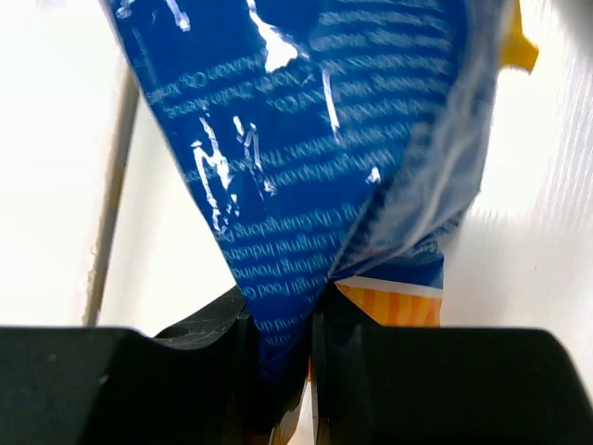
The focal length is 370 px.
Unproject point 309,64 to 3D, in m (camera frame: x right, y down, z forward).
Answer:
(0.001, -0.036, 0.083)

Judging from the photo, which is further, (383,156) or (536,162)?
(536,162)

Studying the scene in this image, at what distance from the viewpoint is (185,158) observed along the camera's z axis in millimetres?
87

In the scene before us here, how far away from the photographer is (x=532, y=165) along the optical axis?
0.624ft

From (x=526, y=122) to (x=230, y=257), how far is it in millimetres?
182

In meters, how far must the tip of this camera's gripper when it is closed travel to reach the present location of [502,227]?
0.123

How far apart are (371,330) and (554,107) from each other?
0.207 metres

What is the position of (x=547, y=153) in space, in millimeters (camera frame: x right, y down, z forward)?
(126, -35, 187)

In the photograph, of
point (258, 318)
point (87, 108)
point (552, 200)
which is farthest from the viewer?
point (87, 108)

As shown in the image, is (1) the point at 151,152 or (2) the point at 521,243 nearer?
(2) the point at 521,243

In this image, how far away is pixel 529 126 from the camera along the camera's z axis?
0.191 m

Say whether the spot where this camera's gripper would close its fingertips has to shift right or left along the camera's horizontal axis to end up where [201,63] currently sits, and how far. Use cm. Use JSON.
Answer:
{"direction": "left", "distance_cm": 1.8}

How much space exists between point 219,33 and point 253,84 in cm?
1.4

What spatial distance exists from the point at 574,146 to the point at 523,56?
0.175 ft

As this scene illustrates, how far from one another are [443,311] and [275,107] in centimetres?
16.9

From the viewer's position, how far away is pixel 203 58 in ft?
0.276

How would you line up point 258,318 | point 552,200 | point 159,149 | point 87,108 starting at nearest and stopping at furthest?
point 258,318, point 552,200, point 159,149, point 87,108

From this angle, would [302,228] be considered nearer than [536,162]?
Yes

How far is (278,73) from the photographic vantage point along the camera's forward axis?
84 millimetres

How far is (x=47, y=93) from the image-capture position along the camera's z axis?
0.342 m

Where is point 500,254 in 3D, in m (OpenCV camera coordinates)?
(0.106, 0.019, 0.196)

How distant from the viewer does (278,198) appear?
0.276 feet

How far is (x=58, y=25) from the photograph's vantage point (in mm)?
336

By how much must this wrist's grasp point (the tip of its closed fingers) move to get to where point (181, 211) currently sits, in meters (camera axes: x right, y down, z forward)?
(-0.090, -0.025, 0.132)

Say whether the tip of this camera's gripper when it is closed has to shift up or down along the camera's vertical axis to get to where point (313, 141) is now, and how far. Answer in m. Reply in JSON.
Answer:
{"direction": "up", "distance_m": 0.037}

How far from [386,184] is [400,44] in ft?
0.109

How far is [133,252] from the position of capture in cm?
30.0
